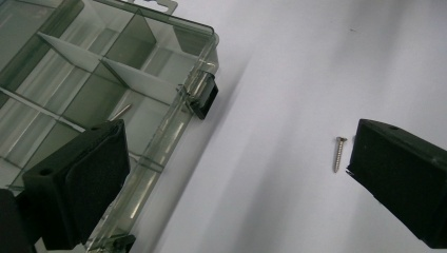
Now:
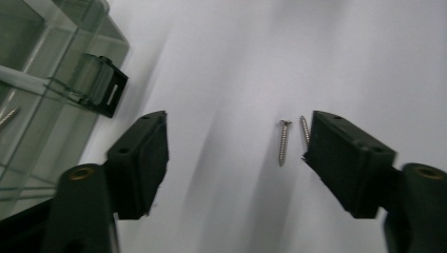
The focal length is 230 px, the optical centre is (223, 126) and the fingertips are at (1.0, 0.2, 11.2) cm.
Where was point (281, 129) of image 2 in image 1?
[337, 144]
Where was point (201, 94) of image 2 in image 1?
[273, 109]
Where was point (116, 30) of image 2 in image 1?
[216, 55]
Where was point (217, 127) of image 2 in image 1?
[284, 137]
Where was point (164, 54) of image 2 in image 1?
[245, 75]
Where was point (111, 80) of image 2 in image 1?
[211, 91]
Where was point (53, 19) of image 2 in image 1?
[161, 41]
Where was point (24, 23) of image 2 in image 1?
[139, 42]
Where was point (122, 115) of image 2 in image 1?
[209, 118]
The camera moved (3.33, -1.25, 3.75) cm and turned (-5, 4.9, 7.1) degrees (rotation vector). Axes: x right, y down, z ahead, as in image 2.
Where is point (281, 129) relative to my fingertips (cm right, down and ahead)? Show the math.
Match in image 1: (337, 144)
Lens distortion: small
With the camera's turn undone = (337, 144) rotated by (5, -4.9, -7.1) degrees = (313, 111)
Disparity in x = 313 - 281 = 32 px
Pixels from centre = 313 - 223 = 90 px
Depth = (focal length * move right - pixels from centre * move ahead) / disparity = (230 * 3.33 - 90 * 3.75) / 32 = (765.9 - 337.5) / 32 = 428.4 / 32 = 13.4 cm
Right of the camera = (x - centre x) * depth / focal length = (281 - 223) * 13.4 / 230 = 3.4 cm
Down from the camera = (y - centre y) * depth / focal length = (129 - 126) * 13.4 / 230 = 0.2 cm
Offset = (right, down, depth) - fingertips = (3.4, 0.2, 13.4) - (1.0, 0.2, 11.2) = (2.4, 0.0, 2.2) cm
Between the fingers? no
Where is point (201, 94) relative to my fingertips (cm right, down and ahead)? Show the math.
Match in image 1: (273, 109)
Lens distortion: small
With the camera's turn undone = (273, 109) rotated by (5, -4.9, -7.1) degrees = (250, 84)
Disparity in x = 250 - 201 = 49 px
Pixels from centre = 250 - 223 = 27 px
Depth = (focal length * move right - pixels from centre * move ahead) / disparity = (230 * 3.33 - 27 * 3.75) / 49 = (765.9 - 101.25) / 49 = 664.65 / 49 = 13.6 cm
Right of the camera = (x - centre x) * depth / focal length = (201 - 223) * 13.6 / 230 = -1.3 cm
Down from the camera = (y - centre y) * depth / focal length = (94 - 126) * 13.6 / 230 = -1.9 cm
Offset = (right, down, depth) - fingertips = (-1.3, -1.9, 13.6) - (1.0, 0.2, 11.2) = (-2.3, -2.1, 2.4) cm
Between the fingers? no
